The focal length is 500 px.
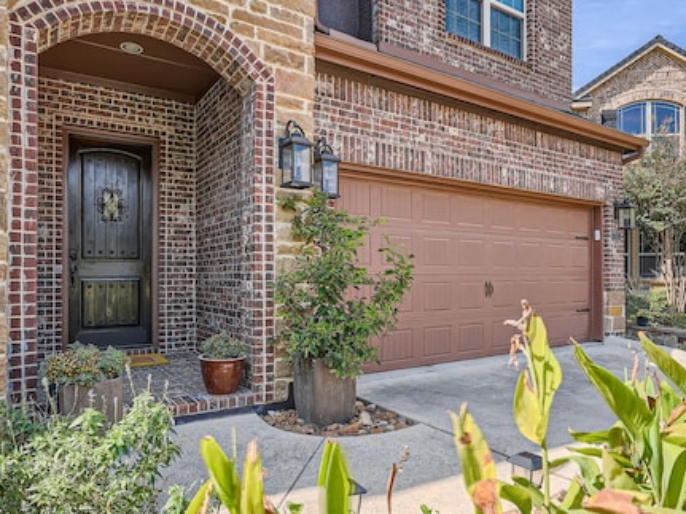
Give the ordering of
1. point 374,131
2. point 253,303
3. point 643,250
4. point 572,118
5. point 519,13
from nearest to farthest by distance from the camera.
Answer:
point 253,303
point 374,131
point 572,118
point 519,13
point 643,250

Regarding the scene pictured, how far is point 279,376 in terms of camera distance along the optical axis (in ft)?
13.0

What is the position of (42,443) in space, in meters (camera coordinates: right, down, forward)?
(-1.04, 0.65, 1.70)

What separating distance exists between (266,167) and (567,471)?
2933mm

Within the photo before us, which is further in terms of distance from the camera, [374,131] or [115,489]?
[374,131]

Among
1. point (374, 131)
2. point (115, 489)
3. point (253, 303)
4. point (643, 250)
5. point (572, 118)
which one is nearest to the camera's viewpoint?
point (115, 489)

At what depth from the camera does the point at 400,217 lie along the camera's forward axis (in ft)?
17.7

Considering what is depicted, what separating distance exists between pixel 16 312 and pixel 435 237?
13.4 ft

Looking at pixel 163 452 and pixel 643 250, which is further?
pixel 643 250

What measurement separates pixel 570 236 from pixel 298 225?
15.7ft

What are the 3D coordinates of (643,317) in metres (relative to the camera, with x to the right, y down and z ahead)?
(5.27, 1.07, 8.72)

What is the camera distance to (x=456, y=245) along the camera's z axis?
5875 mm

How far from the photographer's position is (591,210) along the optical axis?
744cm

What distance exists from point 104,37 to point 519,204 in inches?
197

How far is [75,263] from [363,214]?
3.12m

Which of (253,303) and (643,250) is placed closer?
(253,303)

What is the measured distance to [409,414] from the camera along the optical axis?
3890 mm

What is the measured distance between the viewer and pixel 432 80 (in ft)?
17.0

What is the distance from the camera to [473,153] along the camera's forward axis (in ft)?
19.0

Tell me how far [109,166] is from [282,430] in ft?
12.4

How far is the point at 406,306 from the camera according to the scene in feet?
17.8

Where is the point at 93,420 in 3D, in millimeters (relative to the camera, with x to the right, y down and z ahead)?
(-883, 580, 1735)

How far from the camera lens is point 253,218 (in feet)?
13.0
